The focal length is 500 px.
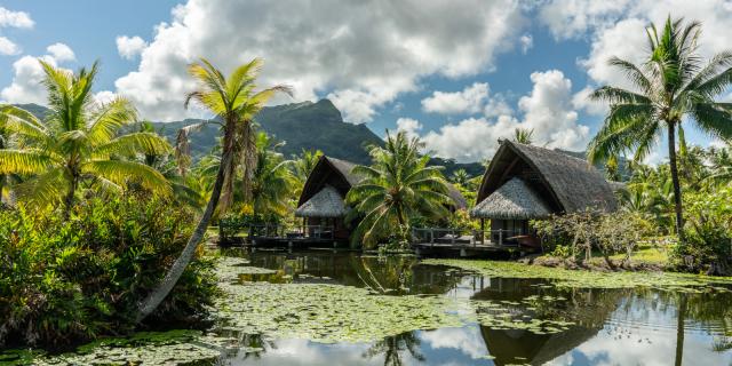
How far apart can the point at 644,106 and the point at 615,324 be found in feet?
34.6

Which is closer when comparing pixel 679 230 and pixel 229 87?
pixel 229 87

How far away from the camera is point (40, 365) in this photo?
6254 millimetres

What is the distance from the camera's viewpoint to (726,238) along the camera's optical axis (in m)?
14.8

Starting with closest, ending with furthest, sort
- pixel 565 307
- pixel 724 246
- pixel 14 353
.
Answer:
1. pixel 14 353
2. pixel 565 307
3. pixel 724 246

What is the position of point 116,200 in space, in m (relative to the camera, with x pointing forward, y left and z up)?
(8.43, 4.19, -0.30)

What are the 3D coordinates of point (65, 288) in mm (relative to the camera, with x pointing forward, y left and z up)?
(7090, 4231, -1491)

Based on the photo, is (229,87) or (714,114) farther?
(714,114)

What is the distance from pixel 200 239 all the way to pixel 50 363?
8.88 feet

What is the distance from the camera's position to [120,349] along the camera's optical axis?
277 inches

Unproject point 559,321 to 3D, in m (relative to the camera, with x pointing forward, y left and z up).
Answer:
(8.97, -3.46, -2.48)

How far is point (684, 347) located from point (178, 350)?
7.43 m

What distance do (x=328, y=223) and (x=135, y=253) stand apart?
20.7 m

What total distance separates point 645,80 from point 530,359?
46.6ft

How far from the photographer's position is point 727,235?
14.9 m

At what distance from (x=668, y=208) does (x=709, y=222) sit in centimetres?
1348

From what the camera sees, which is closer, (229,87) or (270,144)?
(229,87)

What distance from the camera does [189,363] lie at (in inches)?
258

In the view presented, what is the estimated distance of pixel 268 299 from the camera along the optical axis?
36.0 feet

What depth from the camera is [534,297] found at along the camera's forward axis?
11414 mm

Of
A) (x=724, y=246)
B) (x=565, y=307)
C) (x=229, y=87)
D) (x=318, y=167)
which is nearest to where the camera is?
(x=229, y=87)

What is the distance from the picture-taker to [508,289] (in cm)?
1271

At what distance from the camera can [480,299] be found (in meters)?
11.4
